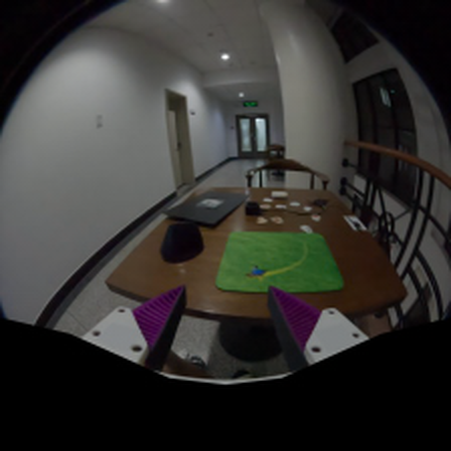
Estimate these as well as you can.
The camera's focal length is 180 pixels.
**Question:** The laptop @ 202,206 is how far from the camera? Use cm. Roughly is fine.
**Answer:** 65 cm

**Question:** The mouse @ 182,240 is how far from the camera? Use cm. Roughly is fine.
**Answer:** 40 cm

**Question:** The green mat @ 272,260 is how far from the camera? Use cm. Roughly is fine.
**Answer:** 37 cm

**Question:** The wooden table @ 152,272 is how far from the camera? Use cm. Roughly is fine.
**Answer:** 36 cm

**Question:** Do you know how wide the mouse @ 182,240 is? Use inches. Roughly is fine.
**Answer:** 4 in

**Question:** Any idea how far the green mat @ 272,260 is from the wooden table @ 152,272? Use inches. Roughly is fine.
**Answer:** 11 in

